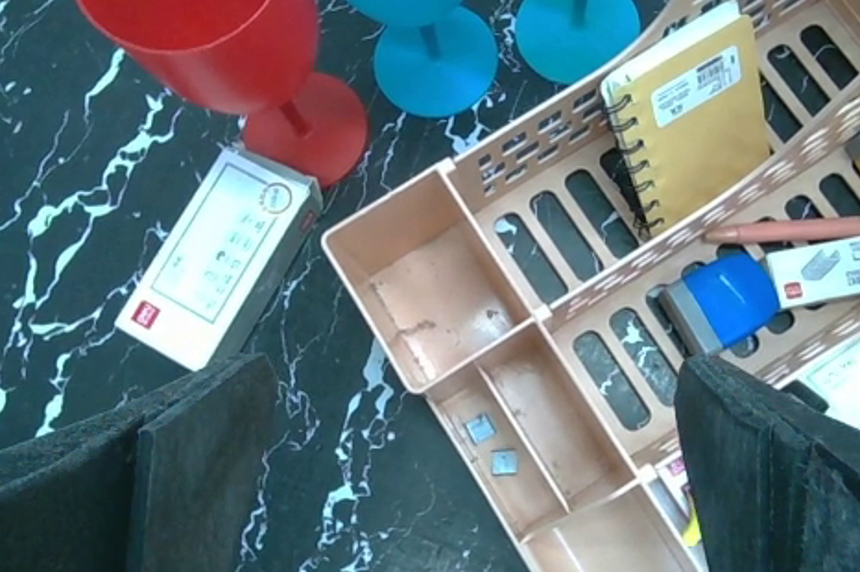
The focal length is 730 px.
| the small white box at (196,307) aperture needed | 61 millimetres. |
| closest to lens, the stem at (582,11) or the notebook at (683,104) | The notebook. |
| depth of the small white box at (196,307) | 374 millimetres. |
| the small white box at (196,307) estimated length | 115 millimetres. |
